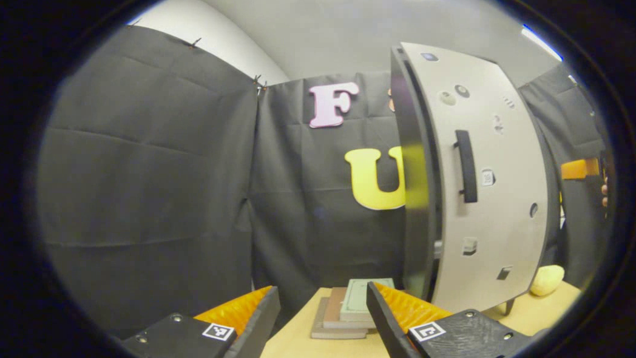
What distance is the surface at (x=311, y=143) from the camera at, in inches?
40.1 inches
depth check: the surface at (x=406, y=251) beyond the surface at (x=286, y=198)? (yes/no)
no
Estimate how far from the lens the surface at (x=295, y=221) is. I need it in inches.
37.2 inches
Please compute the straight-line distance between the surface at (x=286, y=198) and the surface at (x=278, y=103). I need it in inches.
27.3 inches
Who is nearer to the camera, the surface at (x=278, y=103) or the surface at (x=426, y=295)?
the surface at (x=426, y=295)
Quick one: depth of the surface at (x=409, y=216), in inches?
23.1 inches
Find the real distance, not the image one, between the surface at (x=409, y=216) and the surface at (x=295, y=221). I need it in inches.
22.1 inches
